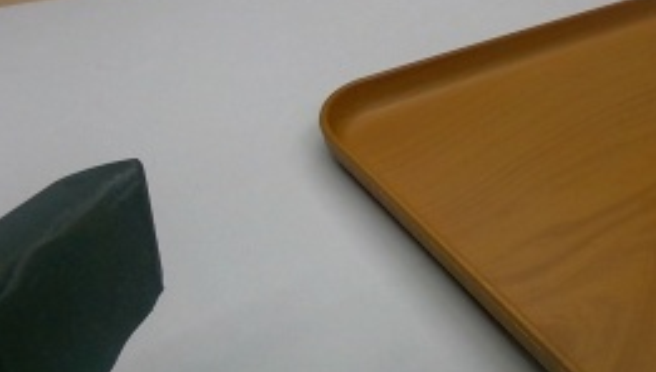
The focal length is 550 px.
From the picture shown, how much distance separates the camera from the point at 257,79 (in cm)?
27.3

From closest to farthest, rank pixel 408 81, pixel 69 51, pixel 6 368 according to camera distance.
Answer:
pixel 6 368
pixel 408 81
pixel 69 51

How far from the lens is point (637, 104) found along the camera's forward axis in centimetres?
23.1

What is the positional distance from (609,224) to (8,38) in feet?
1.054

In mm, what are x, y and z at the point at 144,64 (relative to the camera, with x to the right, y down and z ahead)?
(-92, -62, 291)

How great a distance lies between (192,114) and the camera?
25.1 centimetres

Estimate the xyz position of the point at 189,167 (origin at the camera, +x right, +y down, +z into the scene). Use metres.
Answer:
(-0.053, -0.007, 0.219)

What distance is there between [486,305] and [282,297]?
6.0cm

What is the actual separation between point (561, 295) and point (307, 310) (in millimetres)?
75

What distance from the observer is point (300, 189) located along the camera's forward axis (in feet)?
0.669

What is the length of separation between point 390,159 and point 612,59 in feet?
0.473

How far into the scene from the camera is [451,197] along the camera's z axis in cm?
19.0

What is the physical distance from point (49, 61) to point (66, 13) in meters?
0.065

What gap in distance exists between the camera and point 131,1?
361mm

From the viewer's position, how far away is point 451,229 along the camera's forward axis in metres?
0.178

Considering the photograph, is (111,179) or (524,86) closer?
(111,179)

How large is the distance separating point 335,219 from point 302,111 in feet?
0.244

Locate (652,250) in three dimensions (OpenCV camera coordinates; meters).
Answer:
(0.104, 0.020, 0.163)

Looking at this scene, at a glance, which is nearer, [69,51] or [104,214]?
[104,214]

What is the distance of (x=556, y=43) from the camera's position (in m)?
0.276

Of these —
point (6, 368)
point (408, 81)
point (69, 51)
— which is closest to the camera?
point (6, 368)

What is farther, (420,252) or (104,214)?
(420,252)

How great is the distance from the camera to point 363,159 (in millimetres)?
211
